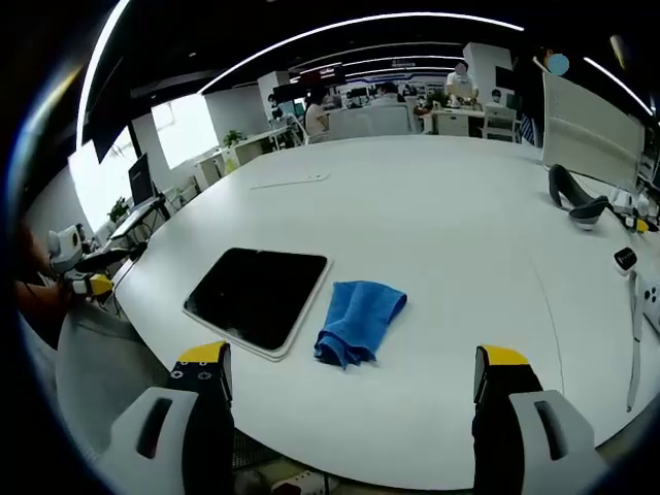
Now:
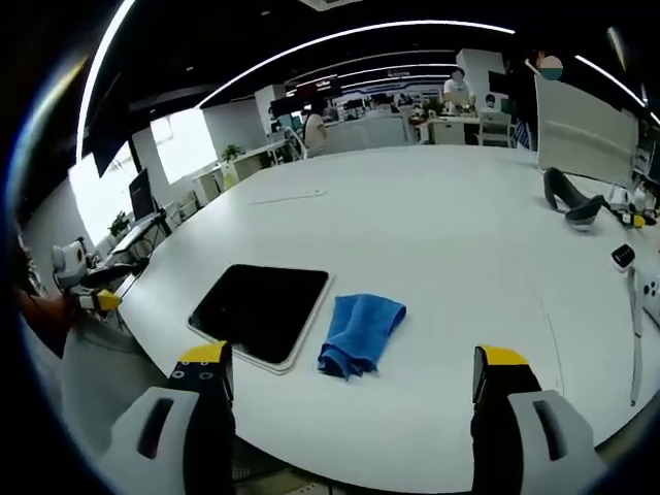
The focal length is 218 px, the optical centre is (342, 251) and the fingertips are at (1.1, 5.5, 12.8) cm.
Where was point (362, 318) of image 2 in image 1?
[361, 306]
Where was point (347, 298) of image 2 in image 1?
[345, 284]
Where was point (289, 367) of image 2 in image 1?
[284, 354]
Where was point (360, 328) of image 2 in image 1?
[359, 316]
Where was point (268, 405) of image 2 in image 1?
[263, 394]
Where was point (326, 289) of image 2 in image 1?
[324, 274]
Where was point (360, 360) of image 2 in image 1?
[358, 349]
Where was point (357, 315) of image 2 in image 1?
[356, 302]
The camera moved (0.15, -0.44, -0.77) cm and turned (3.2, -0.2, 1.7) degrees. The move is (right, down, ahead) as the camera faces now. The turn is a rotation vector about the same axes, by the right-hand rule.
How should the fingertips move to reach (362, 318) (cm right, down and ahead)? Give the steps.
Match in image 1: (361, 306)
Lens distortion: small
With the camera's turn undone = (361, 306) rotated by (-3.2, 0.2, -1.7) degrees = (364, 319)
Parallax in x = 364 - 362 = 2 px, too small to triangulate
Depth by eye: about 23.1 cm
Right of the camera: about 2.2 cm
Down from the camera: about 7.4 cm
Offset = (right, down, depth) - fingertips = (2.2, 7.4, 23.1) - (1.1, 5.5, 12.8) = (1.1, 1.9, 10.3) cm
Would the fingertips close on that exact spot? no
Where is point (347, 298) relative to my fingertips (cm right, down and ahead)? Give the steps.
Match in image 1: (345, 284)
Lens distortion: small
With the camera's turn undone = (345, 284) rotated by (-3.2, 0.2, -1.7) degrees = (347, 296)
Parallax in y = 296 - 298 = -2 px, too small to triangulate
Depth by eye: about 27.3 cm
Right of the camera: about 0.5 cm
Down from the camera: about 6.1 cm
Offset = (right, down, depth) - fingertips = (0.5, 6.1, 27.3) - (1.1, 5.5, 12.8) = (-0.6, 0.6, 14.5) cm
Would the fingertips close on that exact spot? no
